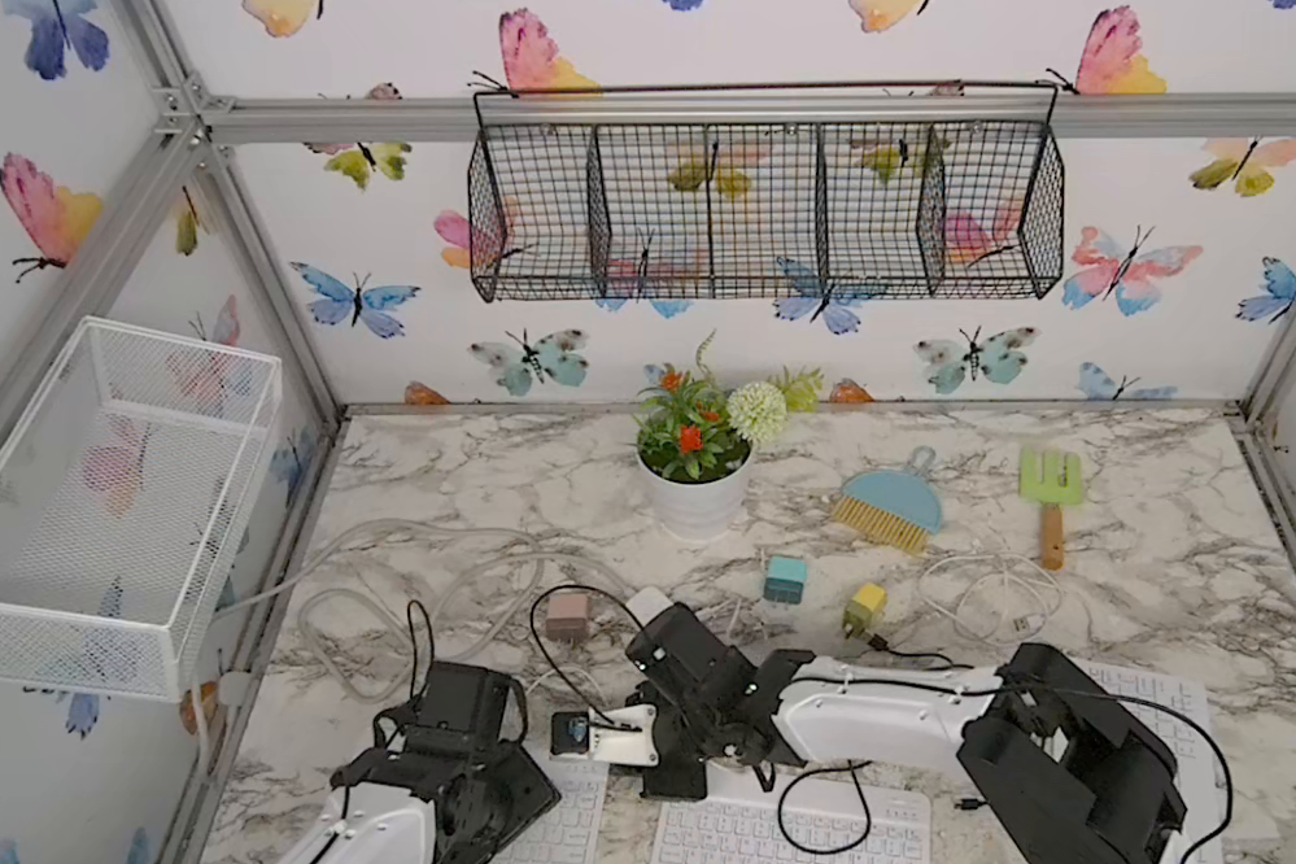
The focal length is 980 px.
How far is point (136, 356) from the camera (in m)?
0.776
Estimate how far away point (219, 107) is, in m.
0.943
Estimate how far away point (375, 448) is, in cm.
120.4
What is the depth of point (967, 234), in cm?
103.3
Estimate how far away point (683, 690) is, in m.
0.771
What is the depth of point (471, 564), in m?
1.086
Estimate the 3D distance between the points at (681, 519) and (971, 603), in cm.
32.9
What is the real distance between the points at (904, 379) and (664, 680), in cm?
62.3
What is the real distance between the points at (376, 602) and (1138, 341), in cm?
93.7
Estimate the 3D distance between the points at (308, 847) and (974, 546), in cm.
76.4
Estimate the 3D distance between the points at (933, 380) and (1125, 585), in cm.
35.3
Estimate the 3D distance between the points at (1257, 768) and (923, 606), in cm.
35.0
